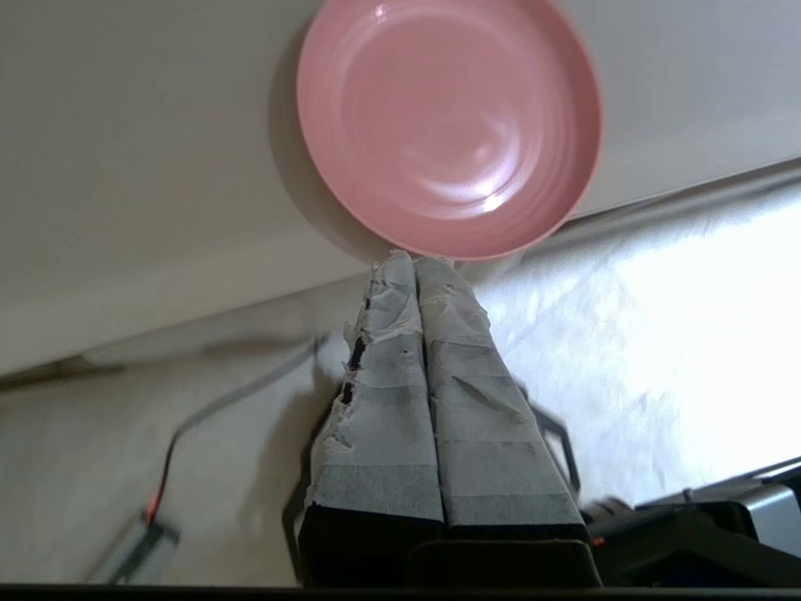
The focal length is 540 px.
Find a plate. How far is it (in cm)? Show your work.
Location: (449, 126)
Endpoints: (301, 130), (602, 130)
Span in pixels = 602 - 301 = 301 px
True span ≈ 20.1 cm
Depth = focal length × true span / span in pixels = 540 × 20.1 / 301 = 36.1 cm
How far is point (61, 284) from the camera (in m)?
0.308
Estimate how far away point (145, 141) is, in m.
0.325
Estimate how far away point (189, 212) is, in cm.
32.6
